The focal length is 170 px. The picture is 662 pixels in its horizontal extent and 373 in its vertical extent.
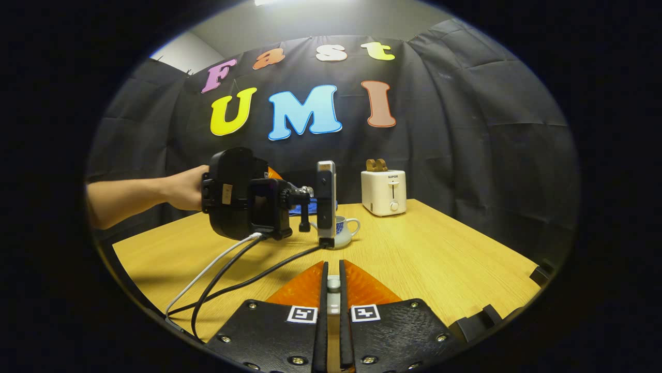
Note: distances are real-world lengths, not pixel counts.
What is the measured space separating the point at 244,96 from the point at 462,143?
114.9 centimetres

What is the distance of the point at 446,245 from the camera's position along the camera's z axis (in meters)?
0.276

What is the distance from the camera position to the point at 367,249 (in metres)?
0.328

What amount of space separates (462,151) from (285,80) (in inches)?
38.55

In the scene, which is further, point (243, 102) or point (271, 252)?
point (243, 102)

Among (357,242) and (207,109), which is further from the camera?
(207,109)

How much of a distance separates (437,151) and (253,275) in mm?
862

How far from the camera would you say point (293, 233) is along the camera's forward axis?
1.487ft

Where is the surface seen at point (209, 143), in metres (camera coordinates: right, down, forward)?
(-0.699, -0.304, 0.707)

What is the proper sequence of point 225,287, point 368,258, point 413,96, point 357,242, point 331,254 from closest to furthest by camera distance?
point 225,287, point 368,258, point 331,254, point 357,242, point 413,96

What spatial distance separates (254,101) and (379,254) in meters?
0.948

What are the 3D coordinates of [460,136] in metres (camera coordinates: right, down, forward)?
(0.587, -0.281, 0.538)

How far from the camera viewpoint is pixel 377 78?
0.678 meters

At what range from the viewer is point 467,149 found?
0.522 meters

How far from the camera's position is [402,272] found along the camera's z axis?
226 millimetres

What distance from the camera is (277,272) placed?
0.253 meters

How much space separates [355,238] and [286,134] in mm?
612

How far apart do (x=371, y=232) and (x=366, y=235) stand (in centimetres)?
2.0

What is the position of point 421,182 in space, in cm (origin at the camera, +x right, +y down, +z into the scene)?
(44.6, -4.6, 72.8)

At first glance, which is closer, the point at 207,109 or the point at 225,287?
the point at 225,287

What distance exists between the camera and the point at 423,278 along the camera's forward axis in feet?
0.638

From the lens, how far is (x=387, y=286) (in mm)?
199

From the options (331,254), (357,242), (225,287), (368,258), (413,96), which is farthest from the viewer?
(413,96)
